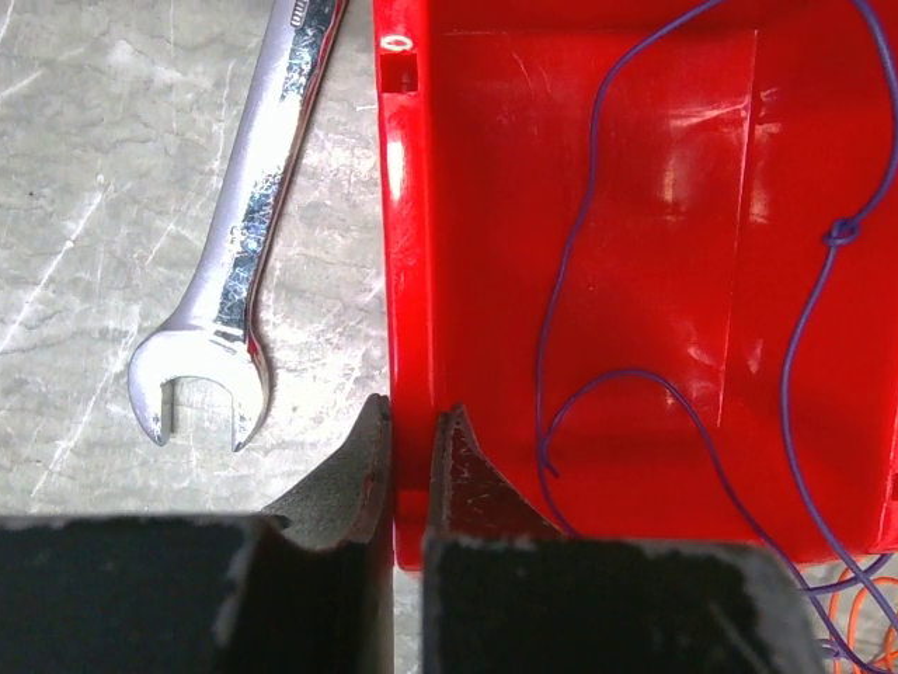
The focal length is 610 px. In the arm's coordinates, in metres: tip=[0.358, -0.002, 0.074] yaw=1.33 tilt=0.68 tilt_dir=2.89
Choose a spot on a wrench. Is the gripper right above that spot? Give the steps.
Wrench: pixel (201, 344)
Spot straight below the gripper: (430, 358)
Gap right in the image ≈ -0.078 m
Gap up in the image ≈ 0.003 m
Image right, in the arm's axes = (cos(yaw), sin(yaw)) = (cos(1.33), sin(1.33)) = (0.238, 0.971)
Image up, in the arm's axes = (-sin(yaw), cos(yaw)) = (-0.971, 0.238)
Move = gap right × image right + gap up × image up = -0.078 × (0.238, 0.971) + 0.003 × (-0.971, 0.238) = (-0.021, -0.075) m
New position = tip + move = (0.358, -0.002) + (-0.021, -0.075) = (0.337, -0.077) m
Distance to move = √((-0.021)² + (-0.075)²) = 0.078 m
Lined up (within 0.02 m)? 0.078 ≥ 0.02, so no
